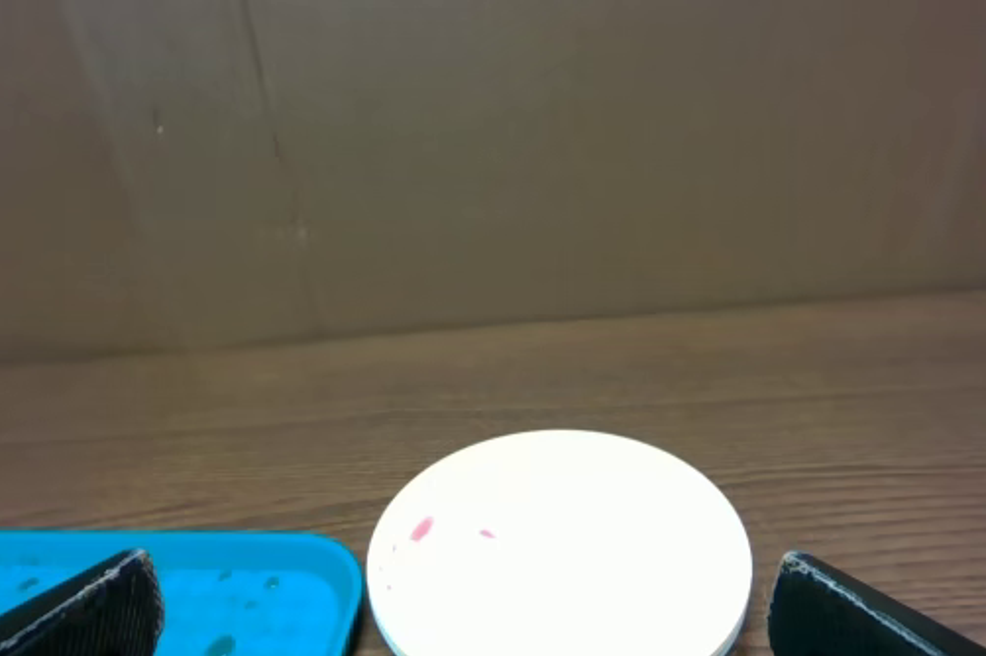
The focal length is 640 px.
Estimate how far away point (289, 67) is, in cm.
52.0
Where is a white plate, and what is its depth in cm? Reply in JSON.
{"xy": [560, 550], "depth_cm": 33.0}
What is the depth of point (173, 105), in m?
0.54
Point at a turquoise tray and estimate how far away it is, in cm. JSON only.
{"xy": [260, 588], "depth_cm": 33.9}
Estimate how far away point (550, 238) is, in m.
0.57
